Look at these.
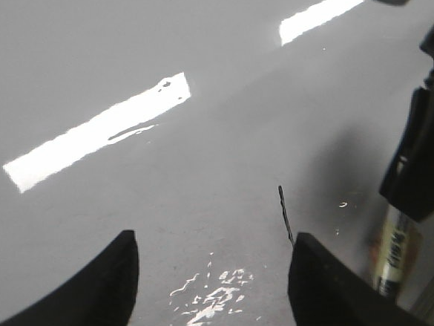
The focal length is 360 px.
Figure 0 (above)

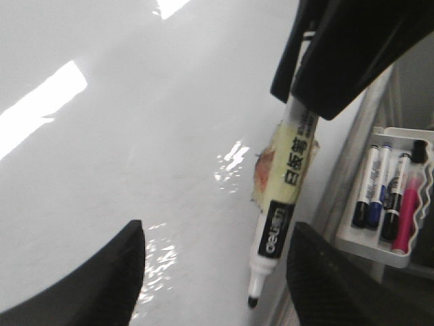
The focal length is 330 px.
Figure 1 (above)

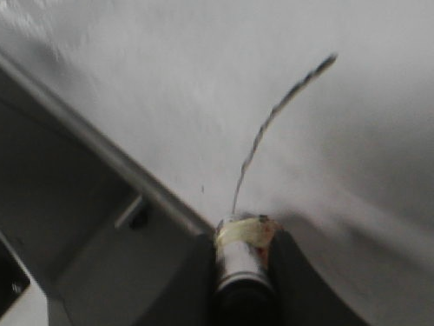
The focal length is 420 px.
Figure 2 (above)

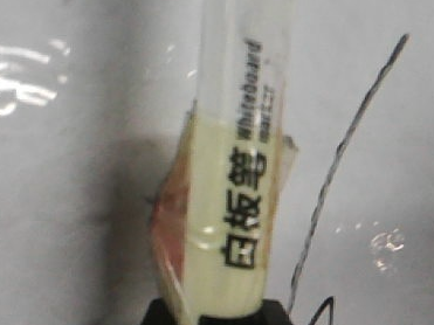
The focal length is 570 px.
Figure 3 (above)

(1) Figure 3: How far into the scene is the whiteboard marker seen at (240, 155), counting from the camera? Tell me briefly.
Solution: Looks like 0.091 m.
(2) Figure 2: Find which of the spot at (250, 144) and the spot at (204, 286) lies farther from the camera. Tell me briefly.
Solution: Looks like the spot at (250, 144).
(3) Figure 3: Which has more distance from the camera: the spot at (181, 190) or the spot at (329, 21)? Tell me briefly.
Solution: I think the spot at (329, 21).
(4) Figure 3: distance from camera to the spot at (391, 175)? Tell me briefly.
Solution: Its depth is about 0.173 m.
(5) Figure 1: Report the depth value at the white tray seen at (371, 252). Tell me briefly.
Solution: Close to 0.391 m.
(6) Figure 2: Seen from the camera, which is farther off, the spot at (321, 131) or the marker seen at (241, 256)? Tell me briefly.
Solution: The spot at (321, 131) is farther.
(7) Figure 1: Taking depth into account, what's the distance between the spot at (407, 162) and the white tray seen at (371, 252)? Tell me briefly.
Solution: My estimate is 0.156 m.
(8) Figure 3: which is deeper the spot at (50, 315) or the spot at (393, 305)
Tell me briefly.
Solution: The spot at (393, 305) is further away.
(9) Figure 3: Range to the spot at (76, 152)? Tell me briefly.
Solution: I'd estimate 0.116 m.
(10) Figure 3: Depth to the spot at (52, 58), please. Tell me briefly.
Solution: Approximately 0.109 m.
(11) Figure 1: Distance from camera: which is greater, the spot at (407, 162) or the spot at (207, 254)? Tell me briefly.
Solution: My answer is the spot at (407, 162).
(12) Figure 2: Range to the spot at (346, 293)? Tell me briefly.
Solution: The depth is 0.176 m.
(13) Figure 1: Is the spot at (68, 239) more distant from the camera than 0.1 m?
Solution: Yes.
